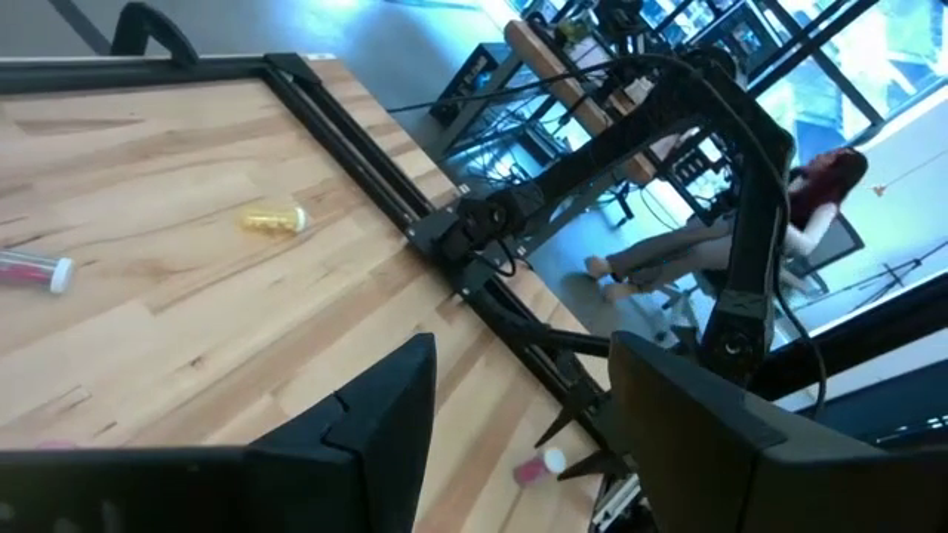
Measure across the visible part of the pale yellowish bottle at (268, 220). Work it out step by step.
True size ≈ 6.7 cm
Endpoints: (242, 220), (307, 220)
Size in the image = 307 - 242 = 65 px
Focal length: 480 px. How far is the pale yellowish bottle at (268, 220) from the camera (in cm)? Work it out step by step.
Depth = focal length · true size / size in the image = 480 · 6.7 / 65 = 49.5 cm
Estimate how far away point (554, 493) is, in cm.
56.9
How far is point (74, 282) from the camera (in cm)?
37.8
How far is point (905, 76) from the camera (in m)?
3.490
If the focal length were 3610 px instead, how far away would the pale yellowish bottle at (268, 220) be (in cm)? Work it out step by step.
Depth = focal length · true size / size in the image = 3610 · 6.7 / 65 = 372.1 cm
